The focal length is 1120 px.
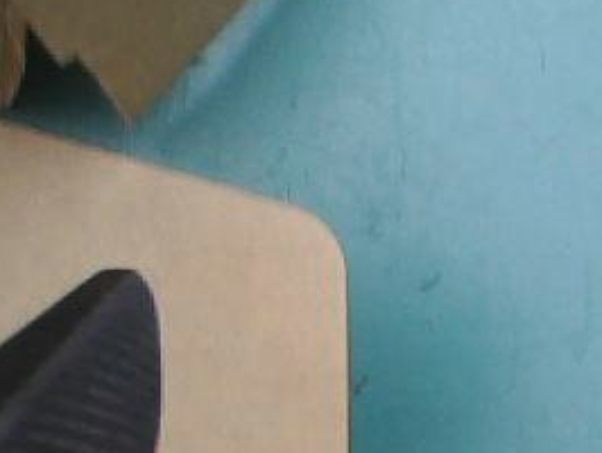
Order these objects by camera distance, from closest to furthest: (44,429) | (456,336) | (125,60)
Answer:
(44,429) → (125,60) → (456,336)

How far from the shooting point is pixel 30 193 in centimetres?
32.4

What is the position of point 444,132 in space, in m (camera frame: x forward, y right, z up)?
(0.322, 0.041, 0.027)

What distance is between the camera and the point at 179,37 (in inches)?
11.59

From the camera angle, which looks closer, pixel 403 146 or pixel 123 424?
pixel 123 424

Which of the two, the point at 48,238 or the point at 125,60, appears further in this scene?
the point at 48,238

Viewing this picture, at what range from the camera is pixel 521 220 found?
0.320 m

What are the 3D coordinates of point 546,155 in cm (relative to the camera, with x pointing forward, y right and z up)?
(32.1, 7.1, 2.0)

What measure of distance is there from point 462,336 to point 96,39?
0.440ft

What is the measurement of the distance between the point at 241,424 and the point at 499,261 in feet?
0.272

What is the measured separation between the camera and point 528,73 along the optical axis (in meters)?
0.323

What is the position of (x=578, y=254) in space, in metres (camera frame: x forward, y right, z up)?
(0.319, 0.079, -0.009)

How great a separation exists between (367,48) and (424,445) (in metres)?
0.112

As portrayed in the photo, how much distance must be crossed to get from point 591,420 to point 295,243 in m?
0.096

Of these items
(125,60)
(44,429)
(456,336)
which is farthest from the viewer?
(456,336)

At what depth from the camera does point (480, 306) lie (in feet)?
1.047

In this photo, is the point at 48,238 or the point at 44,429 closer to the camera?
the point at 44,429

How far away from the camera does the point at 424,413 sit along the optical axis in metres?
0.318

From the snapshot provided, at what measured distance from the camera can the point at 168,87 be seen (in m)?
0.319

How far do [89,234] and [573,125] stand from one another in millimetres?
140

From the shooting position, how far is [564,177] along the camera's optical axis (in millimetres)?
321

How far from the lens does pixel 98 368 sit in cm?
10.9

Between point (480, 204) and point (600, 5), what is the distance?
0.232 ft
